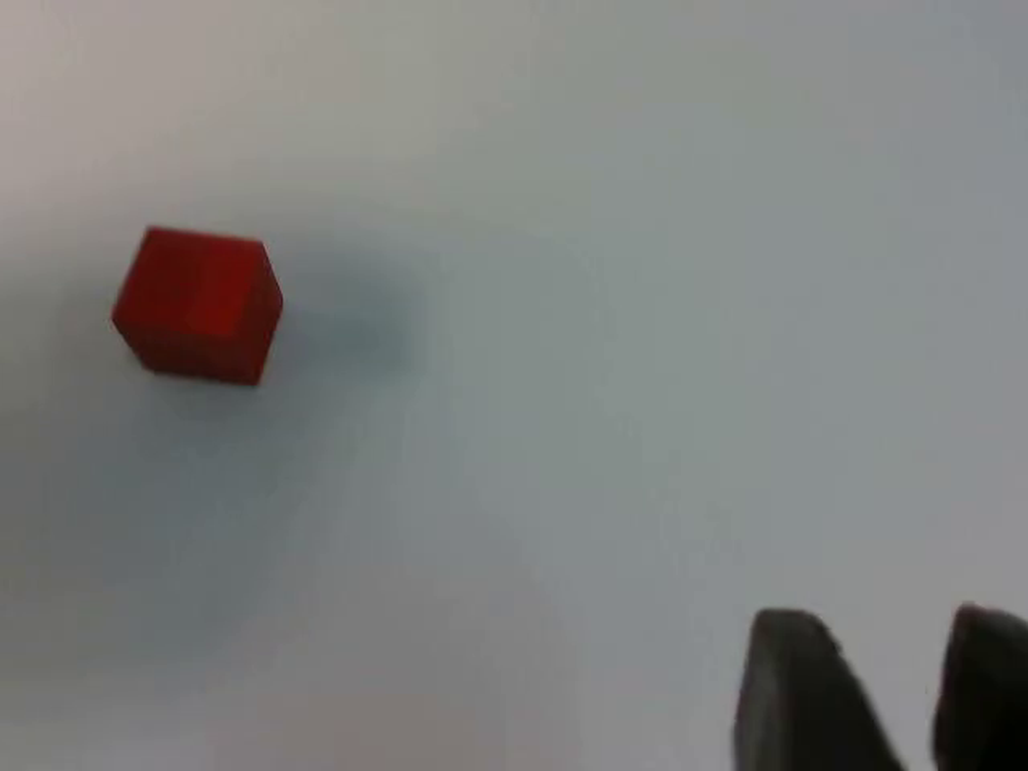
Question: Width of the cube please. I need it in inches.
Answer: 2.6

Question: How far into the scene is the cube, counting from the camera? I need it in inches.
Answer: 15.4

